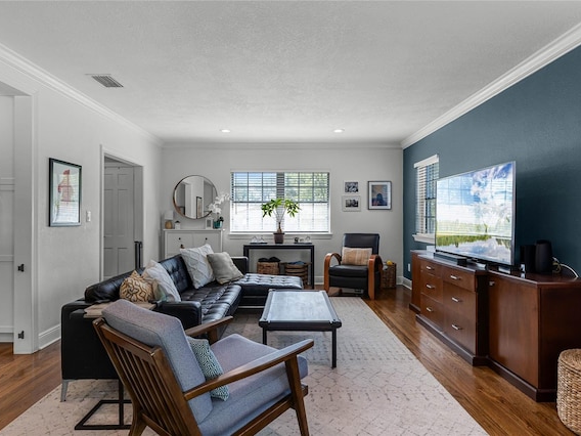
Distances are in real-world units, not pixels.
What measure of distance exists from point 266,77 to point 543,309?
291 cm

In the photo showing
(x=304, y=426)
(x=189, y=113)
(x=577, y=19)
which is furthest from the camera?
(x=189, y=113)

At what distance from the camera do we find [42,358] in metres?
3.12

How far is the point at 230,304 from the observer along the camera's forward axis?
11.4 feet

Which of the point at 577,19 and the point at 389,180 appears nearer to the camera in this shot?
the point at 577,19

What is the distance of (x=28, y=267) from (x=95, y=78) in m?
1.86

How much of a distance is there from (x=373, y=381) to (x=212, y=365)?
1558 mm

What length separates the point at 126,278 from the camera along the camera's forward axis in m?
2.90

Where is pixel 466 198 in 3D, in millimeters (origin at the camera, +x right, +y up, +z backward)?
(1674, 189, -3333)

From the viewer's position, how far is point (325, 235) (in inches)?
262

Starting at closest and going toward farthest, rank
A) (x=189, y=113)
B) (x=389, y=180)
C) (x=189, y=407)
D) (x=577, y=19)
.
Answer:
(x=189, y=407)
(x=577, y=19)
(x=189, y=113)
(x=389, y=180)

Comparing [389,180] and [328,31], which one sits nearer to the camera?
[328,31]

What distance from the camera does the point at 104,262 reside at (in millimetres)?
5744

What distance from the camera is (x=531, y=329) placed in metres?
2.37

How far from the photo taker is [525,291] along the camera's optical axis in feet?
8.00

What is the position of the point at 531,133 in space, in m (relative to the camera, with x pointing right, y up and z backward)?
(2.11, 0.74, -3.07)

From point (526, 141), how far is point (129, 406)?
3778mm

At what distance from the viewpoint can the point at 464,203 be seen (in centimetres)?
337

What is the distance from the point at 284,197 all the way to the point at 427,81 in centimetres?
368

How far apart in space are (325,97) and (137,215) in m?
3.55

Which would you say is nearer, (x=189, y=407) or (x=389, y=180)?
(x=189, y=407)

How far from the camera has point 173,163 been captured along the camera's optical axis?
21.7 ft

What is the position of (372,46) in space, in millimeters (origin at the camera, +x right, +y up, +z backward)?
(638, 1326, -2731)
